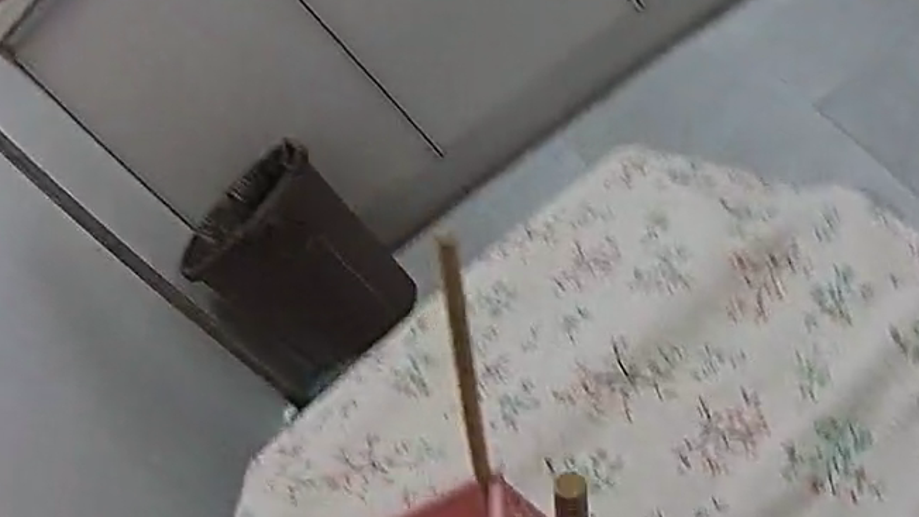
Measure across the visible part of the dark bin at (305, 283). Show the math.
Real size ≈ 25.3 cm
Opposite edges: (229, 325), (358, 218)
Apparent size = √((358 − 229)² + (325 − 218)²) = 168 px
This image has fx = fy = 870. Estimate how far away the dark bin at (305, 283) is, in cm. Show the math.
Depth = focal length × real size ÷ apparent size = 870 × 25.3 ÷ 168 = 131.0 cm
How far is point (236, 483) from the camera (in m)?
1.094
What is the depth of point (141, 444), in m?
0.962
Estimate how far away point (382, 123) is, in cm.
134.7
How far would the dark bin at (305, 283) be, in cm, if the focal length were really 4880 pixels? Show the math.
Depth = focal length × real size ÷ apparent size = 4880 × 25.3 ÷ 168 = 734.9 cm
